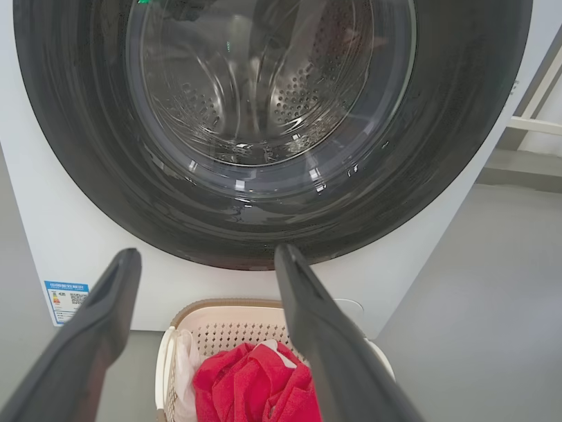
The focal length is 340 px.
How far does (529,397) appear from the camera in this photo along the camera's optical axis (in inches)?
30.82

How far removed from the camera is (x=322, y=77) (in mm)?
438

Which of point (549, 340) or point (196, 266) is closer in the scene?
point (196, 266)

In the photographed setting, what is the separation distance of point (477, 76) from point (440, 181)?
119mm

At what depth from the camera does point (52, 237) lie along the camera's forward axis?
1.410 ft

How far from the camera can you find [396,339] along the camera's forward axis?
801 millimetres

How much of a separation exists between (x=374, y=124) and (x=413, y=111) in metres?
0.044

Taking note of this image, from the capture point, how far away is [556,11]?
381 millimetres

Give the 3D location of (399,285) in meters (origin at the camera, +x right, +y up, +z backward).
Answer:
(0.183, -0.118, -0.574)

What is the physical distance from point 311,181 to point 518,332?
2.669 feet

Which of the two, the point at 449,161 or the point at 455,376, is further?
the point at 455,376

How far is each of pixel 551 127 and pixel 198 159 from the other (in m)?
1.613

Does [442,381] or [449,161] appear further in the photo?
[442,381]

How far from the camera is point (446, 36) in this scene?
1.275ft

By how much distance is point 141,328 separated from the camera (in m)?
0.587

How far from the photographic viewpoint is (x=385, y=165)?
0.468 metres

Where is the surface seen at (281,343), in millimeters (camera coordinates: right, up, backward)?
(-1, -211, -545)
